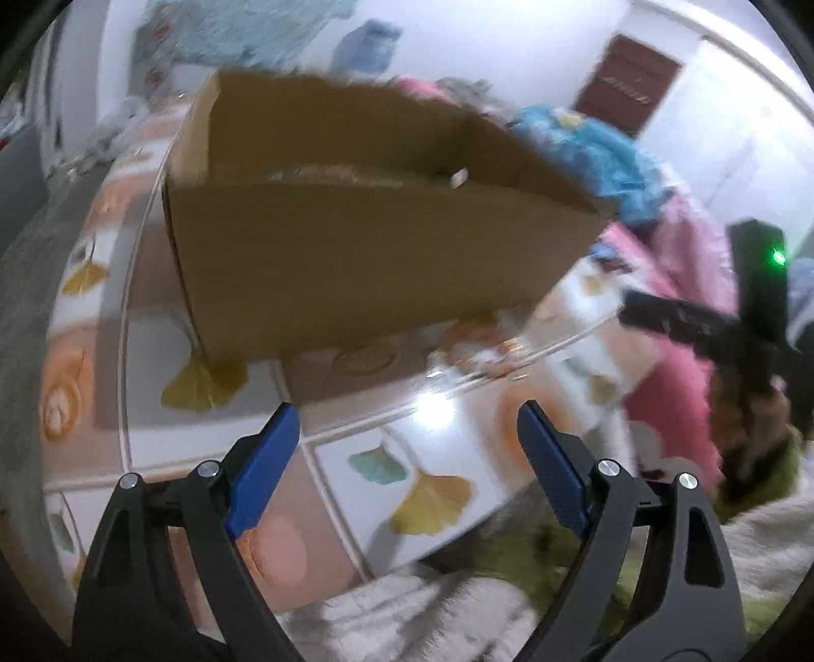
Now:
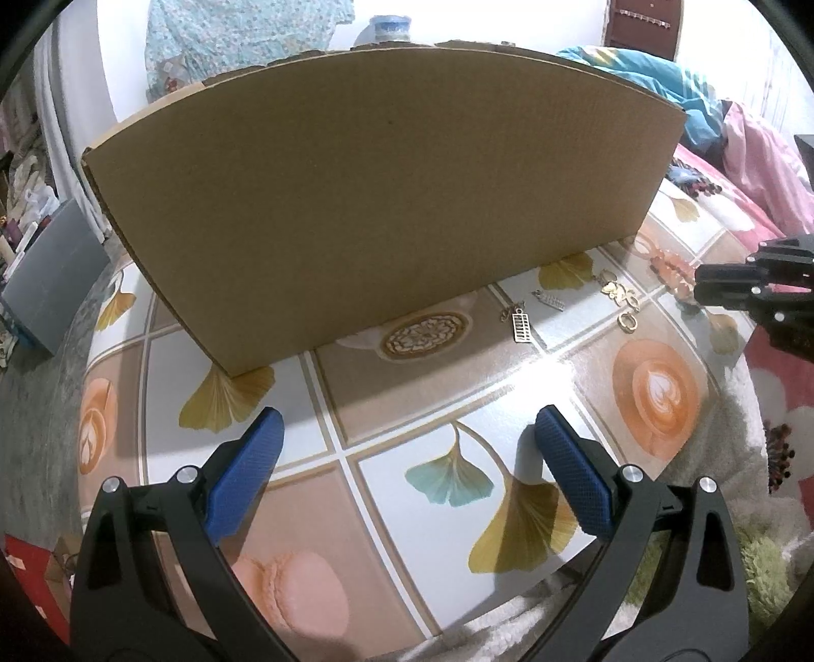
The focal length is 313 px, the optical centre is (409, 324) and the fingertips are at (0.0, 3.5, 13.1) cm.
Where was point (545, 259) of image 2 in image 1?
[465, 313]
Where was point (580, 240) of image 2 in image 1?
[495, 302]
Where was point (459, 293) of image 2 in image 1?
[396, 331]
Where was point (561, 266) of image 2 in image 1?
[475, 321]
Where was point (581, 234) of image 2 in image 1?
[497, 299]
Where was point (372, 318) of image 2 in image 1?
[330, 341]
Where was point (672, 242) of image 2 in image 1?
[570, 313]
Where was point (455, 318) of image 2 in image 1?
[389, 349]
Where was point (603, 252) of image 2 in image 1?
[510, 314]
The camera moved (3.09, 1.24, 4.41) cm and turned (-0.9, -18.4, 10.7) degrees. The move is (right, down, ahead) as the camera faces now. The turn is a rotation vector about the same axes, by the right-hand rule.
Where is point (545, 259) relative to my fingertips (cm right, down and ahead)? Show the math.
Match in image 1: (465, 313)
Lens distortion: too large to triangulate
Depth by eye ~ 16.6 cm
Right of the camera ~ 7.8 cm
Down from the camera ~ -3.7 cm
Offset = (right, down, depth) - fingertips = (7.8, -3.7, 16.6) - (0.0, 3.5, 13.1) = (7.8, -7.2, 3.5) cm
Between the fingers? no
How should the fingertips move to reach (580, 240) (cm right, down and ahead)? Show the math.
Match in image 1: (495, 302)
Lens distortion: too large to triangulate
Depth by eye ~ 16.6 cm
Right of the camera ~ 10.4 cm
Down from the camera ~ -5.1 cm
Offset = (right, down, depth) - fingertips = (10.4, -5.1, 16.6) - (0.0, 3.5, 13.1) = (10.4, -8.6, 3.5) cm
Between the fingers? no
